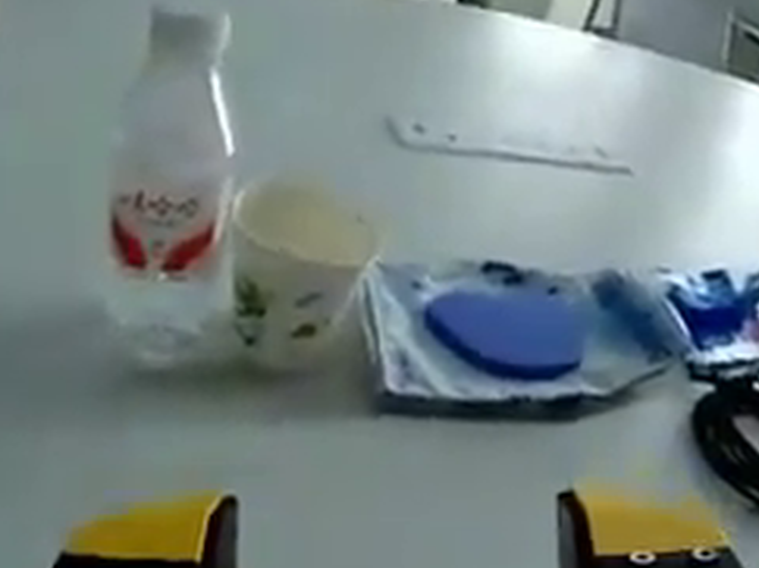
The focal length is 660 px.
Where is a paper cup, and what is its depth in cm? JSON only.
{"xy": [305, 252], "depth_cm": 31.3}
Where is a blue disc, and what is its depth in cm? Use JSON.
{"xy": [522, 337], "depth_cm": 38.7}
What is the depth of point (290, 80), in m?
0.655
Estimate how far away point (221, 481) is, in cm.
26.2
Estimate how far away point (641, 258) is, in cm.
53.9
